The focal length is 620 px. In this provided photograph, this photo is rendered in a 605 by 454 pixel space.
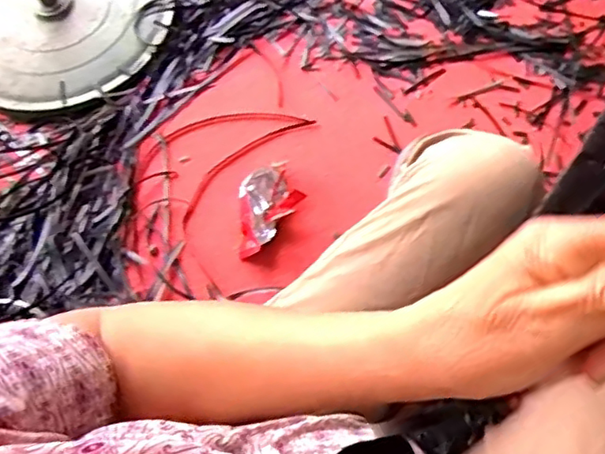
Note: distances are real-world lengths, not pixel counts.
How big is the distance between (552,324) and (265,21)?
112.2cm

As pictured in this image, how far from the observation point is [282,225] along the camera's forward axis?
106.4cm

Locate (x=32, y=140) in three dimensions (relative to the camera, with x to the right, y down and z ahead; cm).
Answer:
(-50.1, -16.3, 120.8)

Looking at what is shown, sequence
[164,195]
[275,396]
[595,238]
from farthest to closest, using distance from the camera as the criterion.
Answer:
1. [164,195]
2. [275,396]
3. [595,238]

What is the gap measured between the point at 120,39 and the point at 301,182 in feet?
1.510

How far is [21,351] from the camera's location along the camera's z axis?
32.5cm

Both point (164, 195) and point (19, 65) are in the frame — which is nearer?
point (164, 195)

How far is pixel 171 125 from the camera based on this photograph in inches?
46.52

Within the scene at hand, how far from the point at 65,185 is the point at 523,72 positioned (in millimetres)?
870

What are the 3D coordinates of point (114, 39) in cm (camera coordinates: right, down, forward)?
(-36.4, -36.5, 123.8)

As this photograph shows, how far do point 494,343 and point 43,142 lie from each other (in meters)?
1.134

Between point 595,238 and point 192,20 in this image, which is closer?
point 595,238

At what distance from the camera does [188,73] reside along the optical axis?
4.022 ft

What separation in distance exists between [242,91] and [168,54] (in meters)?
0.173

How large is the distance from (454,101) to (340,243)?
67.4 centimetres

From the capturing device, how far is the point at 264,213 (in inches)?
41.33

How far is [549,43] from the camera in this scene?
3.815 ft

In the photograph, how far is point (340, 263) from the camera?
531mm

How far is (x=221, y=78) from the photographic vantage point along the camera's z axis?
1.222 metres

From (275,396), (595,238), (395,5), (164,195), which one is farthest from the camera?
(395,5)

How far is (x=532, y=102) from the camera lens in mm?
1118

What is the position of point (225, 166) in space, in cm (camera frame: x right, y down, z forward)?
(-13.8, -10.9, 114.2)
